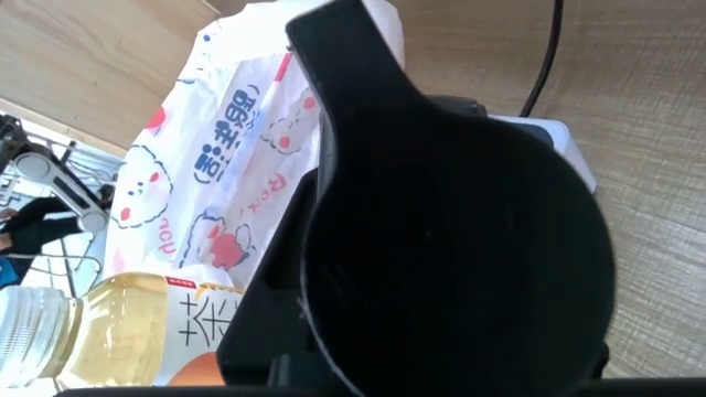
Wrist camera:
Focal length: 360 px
> Given the spot at (160, 212) and the spot at (619, 145), return the one farther from the camera.
A. the spot at (160, 212)
B. the spot at (619, 145)
A
> How far is the spot at (698, 61) to the spot at (556, 113)?
A. 6.3 inches
B. 4.0 inches
C. 2.5 inches
C
> Report the depth value at the spot at (664, 189).
A. 4.5 inches
B. 6.6 inches
B
> How far off is the spot at (201, 77) from whoever took this picture?
A. 13.1 inches
B. 47.2 inches
C. 30.8 inches
D. 20.1 inches
A
